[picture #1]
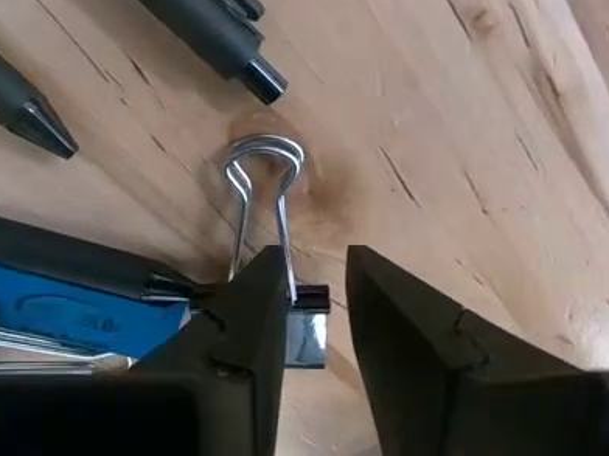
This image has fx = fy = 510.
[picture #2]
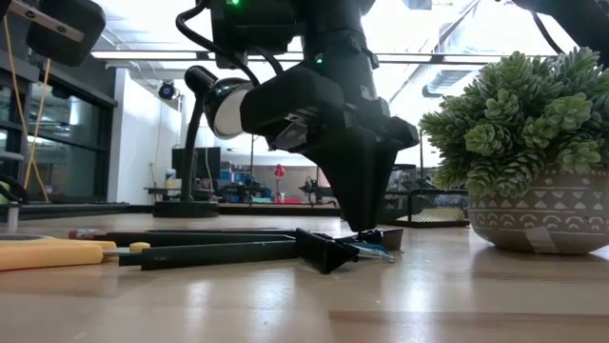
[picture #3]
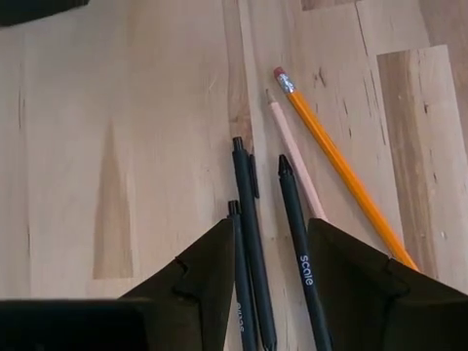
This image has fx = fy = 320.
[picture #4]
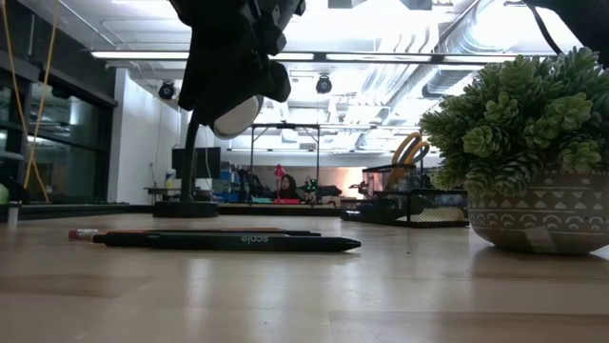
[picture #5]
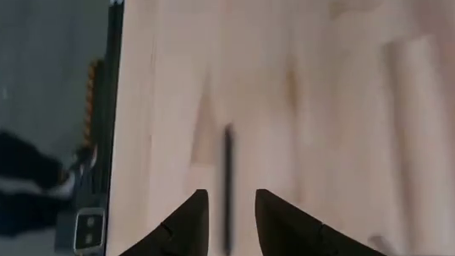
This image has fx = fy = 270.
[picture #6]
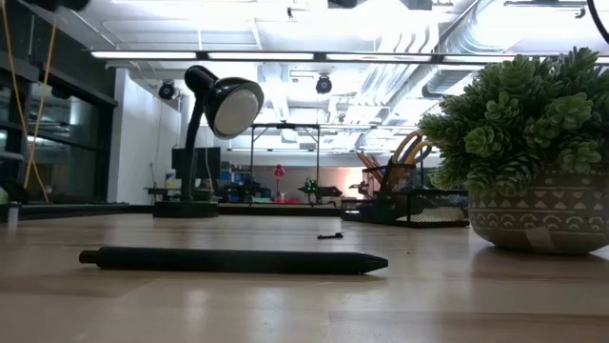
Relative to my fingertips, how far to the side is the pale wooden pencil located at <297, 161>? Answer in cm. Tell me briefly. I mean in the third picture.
Roughly 2.4 cm right.

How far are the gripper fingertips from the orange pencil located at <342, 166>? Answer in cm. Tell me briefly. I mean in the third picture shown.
Something like 11.1 cm.

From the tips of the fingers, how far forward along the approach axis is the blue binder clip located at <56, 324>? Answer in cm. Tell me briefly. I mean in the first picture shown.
About 1.0 cm along the axis.

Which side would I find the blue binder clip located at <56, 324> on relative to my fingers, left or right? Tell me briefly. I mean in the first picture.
Left, that's it.

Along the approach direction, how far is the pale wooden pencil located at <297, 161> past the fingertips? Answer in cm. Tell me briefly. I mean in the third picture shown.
Roughly 10.4 cm ahead of the tips.

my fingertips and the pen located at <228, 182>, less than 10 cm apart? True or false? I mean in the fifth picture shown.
false

